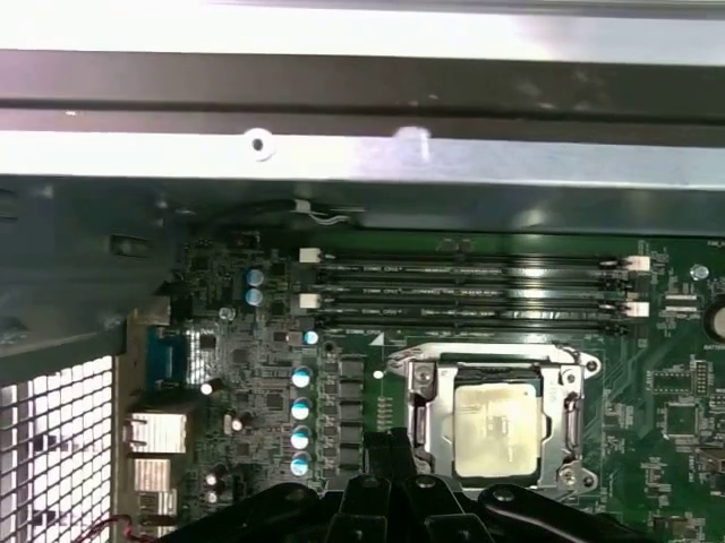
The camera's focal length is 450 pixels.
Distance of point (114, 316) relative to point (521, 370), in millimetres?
Somewhere around 172 mm.
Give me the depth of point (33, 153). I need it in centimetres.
Its depth is about 6.7 cm.
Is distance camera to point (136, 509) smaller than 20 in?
yes
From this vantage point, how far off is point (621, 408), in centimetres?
It's roughly 21.5 cm from the lens.
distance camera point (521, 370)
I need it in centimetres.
It's roughly 21.1 cm from the lens.
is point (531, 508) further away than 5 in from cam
no
